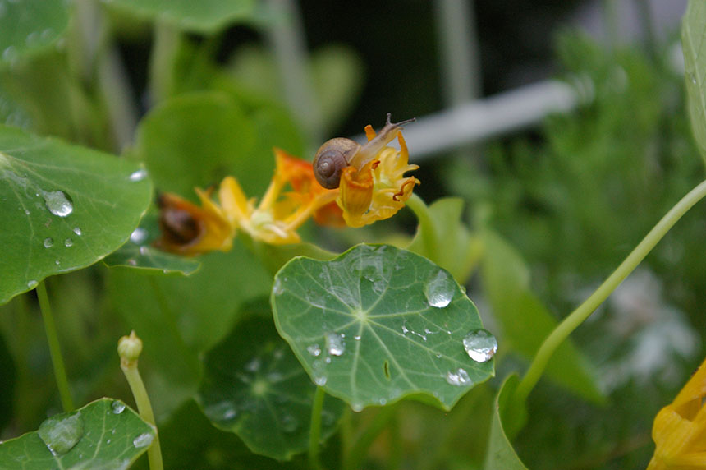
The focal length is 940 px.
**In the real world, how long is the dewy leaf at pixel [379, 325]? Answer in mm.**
approximately 54 mm

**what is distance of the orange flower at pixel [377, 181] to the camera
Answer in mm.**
approximately 217 mm

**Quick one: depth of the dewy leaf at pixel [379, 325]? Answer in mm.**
approximately 219 mm

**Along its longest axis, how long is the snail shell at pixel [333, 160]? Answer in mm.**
approximately 12 mm

